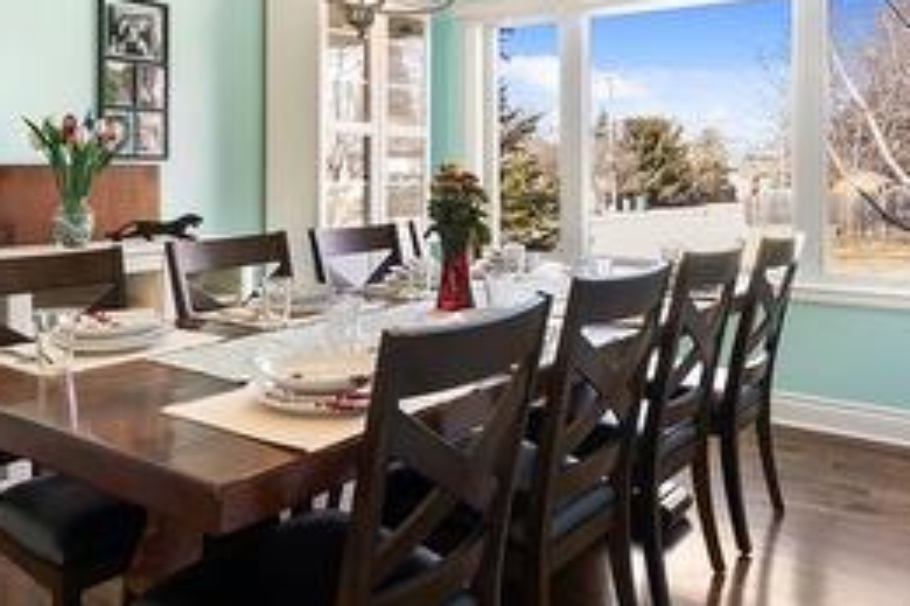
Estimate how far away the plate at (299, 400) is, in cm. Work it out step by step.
Edge pixels: (246, 389), (369, 397)
Actual size ≈ 20.9 cm
Size in the image = √((369 - 246)² + (397 - 389)²) = 123 px
Focal length ≈ 890 px
Depth = focal length × actual size / size in the image = 890 × 20.9 / 123 = 151.2 cm
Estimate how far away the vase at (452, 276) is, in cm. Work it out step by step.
Edge pixels: (451, 253), (456, 312)
Actual size ≈ 16.1 cm
Size in the image = √((456 - 451)² + (312 - 253)²) = 59 px
Depth = focal length × actual size / size in the image = 890 × 16.1 / 59 = 242.9 cm
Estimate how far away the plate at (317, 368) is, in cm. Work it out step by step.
Edge pixels: (260, 370), (374, 370)
Actual size ≈ 20.5 cm
Size in the image = 374 - 260 = 114 px
Depth = focal length × actual size / size in the image = 890 × 20.5 / 114 = 160.0 cm
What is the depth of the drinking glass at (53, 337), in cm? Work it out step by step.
Edge pixels: (56, 309), (56, 373)
Actual size ≈ 12.9 cm
Size in the image = 373 - 309 = 64 px
Depth = focal length × actual size / size in the image = 890 × 12.9 / 64 = 179.4 cm
